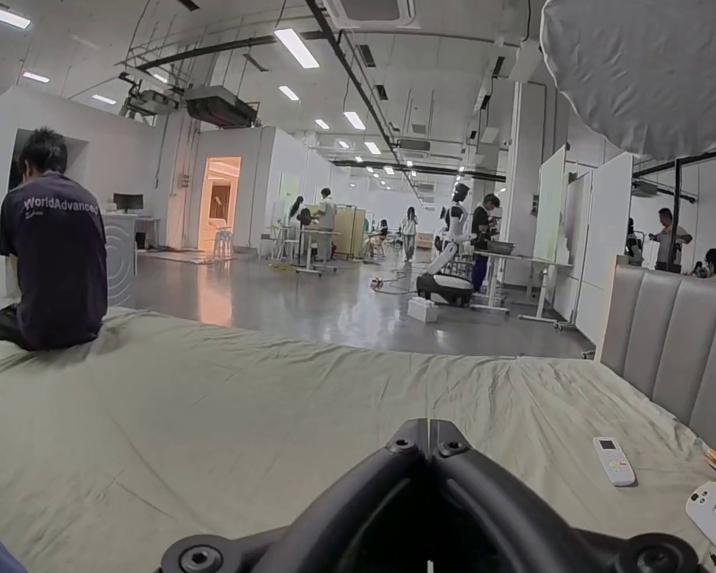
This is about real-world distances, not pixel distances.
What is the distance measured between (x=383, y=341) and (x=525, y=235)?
12.680ft

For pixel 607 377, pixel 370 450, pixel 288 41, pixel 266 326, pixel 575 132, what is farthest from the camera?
pixel 575 132

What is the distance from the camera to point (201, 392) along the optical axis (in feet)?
2.22

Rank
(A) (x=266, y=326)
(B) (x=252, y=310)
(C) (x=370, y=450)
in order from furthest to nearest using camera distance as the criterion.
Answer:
(B) (x=252, y=310)
(A) (x=266, y=326)
(C) (x=370, y=450)

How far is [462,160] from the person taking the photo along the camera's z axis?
703.0 cm

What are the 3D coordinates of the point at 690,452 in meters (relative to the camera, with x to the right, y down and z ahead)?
(0.639, 0.351, 0.371)

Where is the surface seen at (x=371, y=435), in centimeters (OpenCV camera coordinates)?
(1.6, 27.5, 58.0)

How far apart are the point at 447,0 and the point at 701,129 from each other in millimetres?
5434

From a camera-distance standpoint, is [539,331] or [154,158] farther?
[154,158]

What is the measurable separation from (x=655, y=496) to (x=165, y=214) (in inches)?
323.83

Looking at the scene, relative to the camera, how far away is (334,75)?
637.8 cm

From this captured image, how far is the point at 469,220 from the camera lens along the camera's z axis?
448.8cm

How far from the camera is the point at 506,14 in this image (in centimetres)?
324.3

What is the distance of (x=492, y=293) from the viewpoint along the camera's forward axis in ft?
13.48

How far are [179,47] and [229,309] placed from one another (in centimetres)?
639.7

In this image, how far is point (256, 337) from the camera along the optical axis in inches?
41.90

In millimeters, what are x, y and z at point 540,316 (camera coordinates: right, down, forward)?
(2078, 354, 3419)

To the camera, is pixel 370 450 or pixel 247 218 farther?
pixel 247 218

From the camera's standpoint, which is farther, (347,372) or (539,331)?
(539,331)

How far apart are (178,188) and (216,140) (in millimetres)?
1404

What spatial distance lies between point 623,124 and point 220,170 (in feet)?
26.39

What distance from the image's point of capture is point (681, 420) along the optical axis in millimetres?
467

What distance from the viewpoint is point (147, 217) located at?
21.615 feet
